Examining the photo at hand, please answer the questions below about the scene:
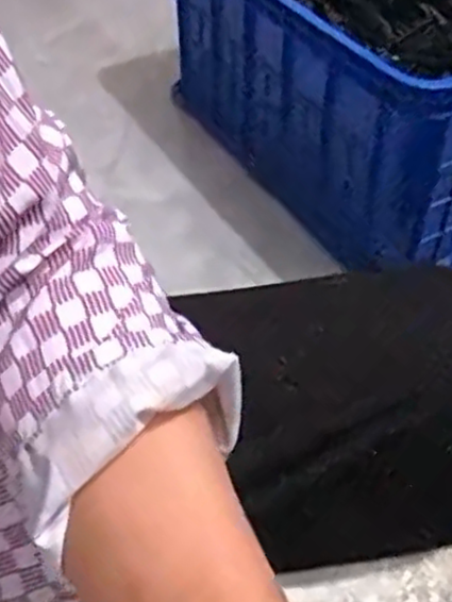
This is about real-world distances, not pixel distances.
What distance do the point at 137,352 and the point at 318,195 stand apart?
75.7cm

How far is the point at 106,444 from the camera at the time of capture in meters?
0.263

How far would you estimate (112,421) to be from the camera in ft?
0.865

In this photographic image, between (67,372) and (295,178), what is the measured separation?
0.795 meters

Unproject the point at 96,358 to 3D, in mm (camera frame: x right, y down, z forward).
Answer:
(-47, 21, 285)

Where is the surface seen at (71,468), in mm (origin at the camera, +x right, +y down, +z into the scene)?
(-52, 56, 265)

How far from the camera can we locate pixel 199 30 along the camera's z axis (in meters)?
1.102

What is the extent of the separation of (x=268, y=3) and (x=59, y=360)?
75.0 centimetres

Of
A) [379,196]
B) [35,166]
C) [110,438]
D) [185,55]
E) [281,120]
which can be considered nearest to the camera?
[110,438]

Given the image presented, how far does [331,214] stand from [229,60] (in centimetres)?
26.5

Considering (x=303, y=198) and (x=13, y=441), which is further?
(x=303, y=198)

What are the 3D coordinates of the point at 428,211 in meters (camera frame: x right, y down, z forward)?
(0.225, -0.100, 0.829)

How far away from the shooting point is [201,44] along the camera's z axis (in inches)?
43.25

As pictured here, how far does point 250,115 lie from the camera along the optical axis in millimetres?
1062

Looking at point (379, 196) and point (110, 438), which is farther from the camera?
point (379, 196)

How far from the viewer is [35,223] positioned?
296 mm

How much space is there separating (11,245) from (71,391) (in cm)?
6.1

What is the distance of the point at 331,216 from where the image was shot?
992mm

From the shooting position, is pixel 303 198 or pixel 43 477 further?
pixel 303 198

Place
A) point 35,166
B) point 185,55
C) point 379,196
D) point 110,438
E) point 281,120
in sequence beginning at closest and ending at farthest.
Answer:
point 110,438 < point 35,166 < point 379,196 < point 281,120 < point 185,55

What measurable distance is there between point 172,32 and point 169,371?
102.4cm

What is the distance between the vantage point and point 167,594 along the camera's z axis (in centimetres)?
23.9

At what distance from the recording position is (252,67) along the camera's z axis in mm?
1006
